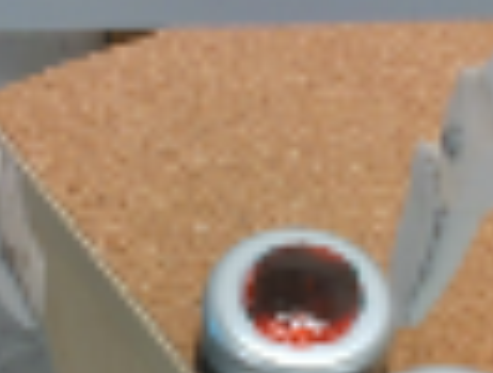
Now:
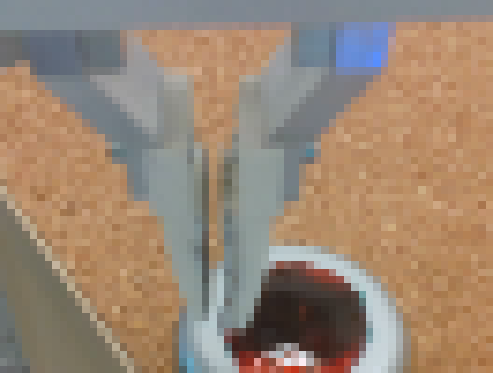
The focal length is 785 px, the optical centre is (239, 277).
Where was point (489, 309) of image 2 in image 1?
[466, 283]
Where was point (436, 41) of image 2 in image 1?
[421, 46]
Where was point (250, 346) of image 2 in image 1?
[264, 312]
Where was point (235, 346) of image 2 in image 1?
[252, 312]
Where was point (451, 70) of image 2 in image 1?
[434, 73]
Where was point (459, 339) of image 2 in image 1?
[441, 308]
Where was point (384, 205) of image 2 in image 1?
[375, 194]
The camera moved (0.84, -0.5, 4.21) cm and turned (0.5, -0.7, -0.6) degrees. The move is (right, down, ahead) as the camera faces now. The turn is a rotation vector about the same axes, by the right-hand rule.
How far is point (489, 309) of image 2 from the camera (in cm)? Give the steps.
In image 1: (466, 283)
Lens distortion: small
With the camera's turn undone = (466, 283) rotated by (-0.5, 0.7, 0.6) degrees = (476, 292)
Disparity in y = 292 − 309 = -17 px
Pixels from centre = 292 − 277 = 15 px
Depth = (focal length × move down − pixels from centre × move ahead) / disparity = (785 × (-0.5) − 15 × 4.21) / (-17) = (-392.5 − 63.15) / (-17) = -455.65 / (-17) = 26.8 cm
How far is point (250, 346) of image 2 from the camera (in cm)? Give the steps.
In image 1: (264, 312)
Lens distortion: small
With the camera's turn undone = (264, 312) rotated by (-0.5, 0.7, 0.6) degrees = (273, 319)
Disparity in y = 319 − 346 = -27 px
Pixels from centre = 319 − 277 = 42 px
Depth = (focal length × move down − pixels from centre × move ahead) / disparity = (785 × (-0.5) − 42 × 4.21) / (-27) = (-392.5 − 176.82) / (-27) = -569.32 / (-27) = 21.1 cm
